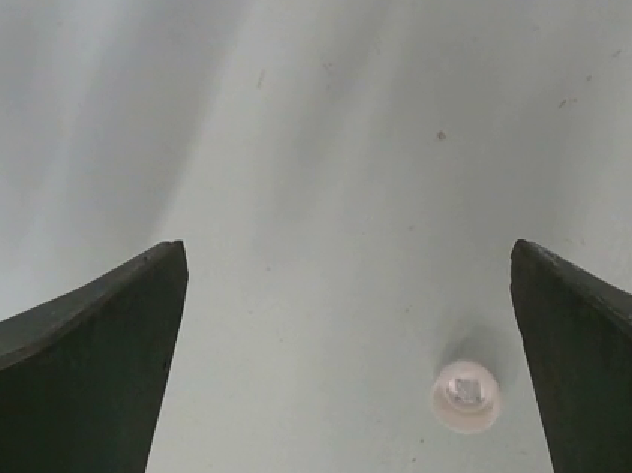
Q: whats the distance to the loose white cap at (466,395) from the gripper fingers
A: 6.3 inches
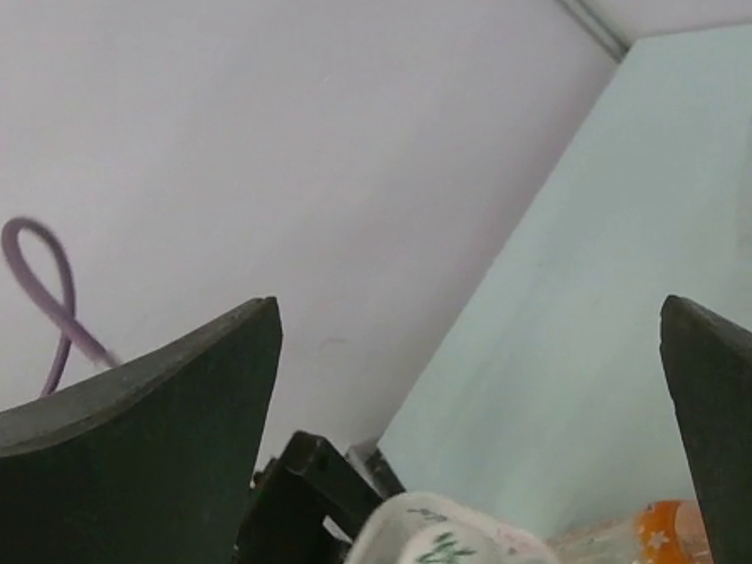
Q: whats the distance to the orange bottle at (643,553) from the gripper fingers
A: 15.0 inches
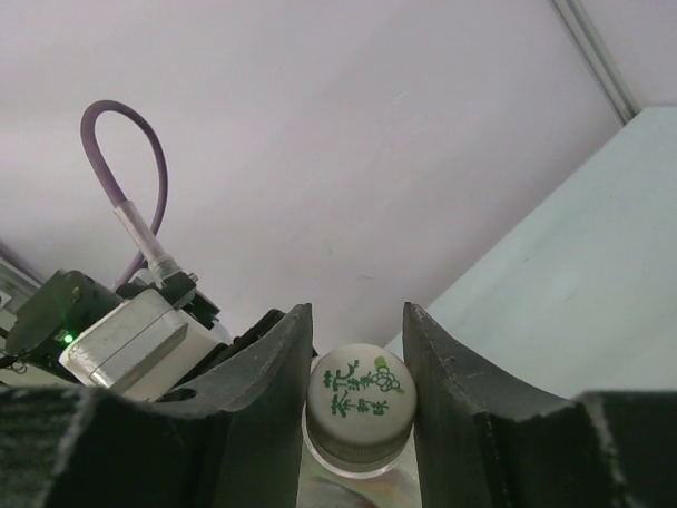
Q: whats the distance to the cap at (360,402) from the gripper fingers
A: 1.8 inches
